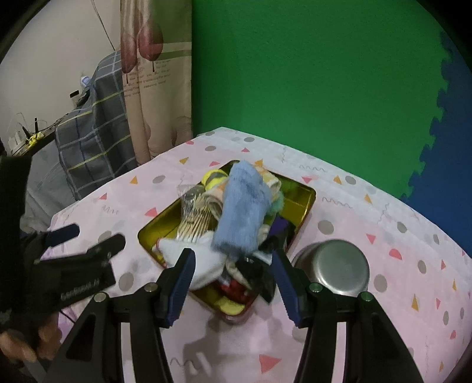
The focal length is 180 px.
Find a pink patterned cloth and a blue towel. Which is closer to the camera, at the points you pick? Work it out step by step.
Pink patterned cloth: at (351, 214), depth ≈ 29.5 cm
Blue towel: at (246, 196), depth ≈ 18.9 cm
Compare the depths: 18.9 < 29.5
Closer: blue towel
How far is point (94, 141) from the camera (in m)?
0.543
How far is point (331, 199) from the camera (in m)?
0.327
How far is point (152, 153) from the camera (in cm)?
54.4
